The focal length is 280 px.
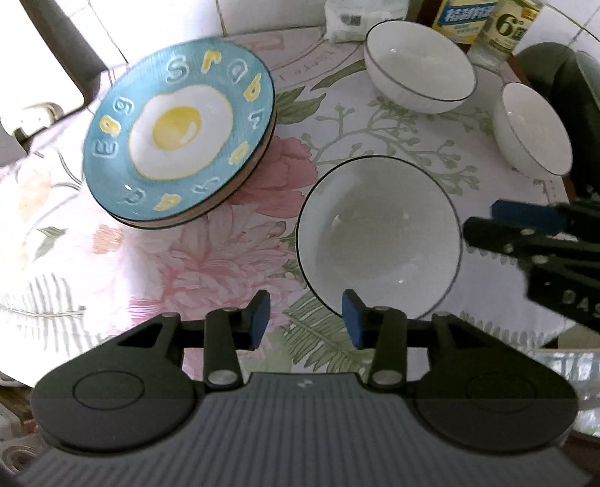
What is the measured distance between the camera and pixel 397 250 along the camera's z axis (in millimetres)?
206

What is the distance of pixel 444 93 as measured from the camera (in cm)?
24.3

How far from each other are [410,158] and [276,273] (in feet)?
0.549

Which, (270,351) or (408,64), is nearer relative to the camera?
(270,351)

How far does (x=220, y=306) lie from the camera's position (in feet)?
0.744

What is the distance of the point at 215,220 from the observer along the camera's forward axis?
0.788ft

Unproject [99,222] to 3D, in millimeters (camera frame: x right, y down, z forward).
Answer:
(-216, -14, 239)

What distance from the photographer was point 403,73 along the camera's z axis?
0.847 ft

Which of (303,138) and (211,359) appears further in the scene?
(303,138)

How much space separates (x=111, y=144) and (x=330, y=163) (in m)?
0.222

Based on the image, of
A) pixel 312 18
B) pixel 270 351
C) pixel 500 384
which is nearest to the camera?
pixel 500 384

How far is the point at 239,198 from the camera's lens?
0.244m

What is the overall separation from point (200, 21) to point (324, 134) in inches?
8.83

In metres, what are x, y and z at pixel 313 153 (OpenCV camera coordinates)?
(0.010, -0.076, 0.252)

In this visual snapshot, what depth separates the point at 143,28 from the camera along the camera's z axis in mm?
232

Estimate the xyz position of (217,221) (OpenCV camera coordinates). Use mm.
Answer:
(-76, -13, 240)

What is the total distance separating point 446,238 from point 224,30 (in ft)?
1.140

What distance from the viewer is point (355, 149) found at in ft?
0.832

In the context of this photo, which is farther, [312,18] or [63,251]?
[312,18]

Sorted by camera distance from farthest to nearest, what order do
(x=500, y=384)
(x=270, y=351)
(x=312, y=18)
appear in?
(x=312, y=18)
(x=270, y=351)
(x=500, y=384)

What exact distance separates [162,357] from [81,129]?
0.360 m

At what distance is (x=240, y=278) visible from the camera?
9.12 inches

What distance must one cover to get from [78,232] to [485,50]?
22.26 inches
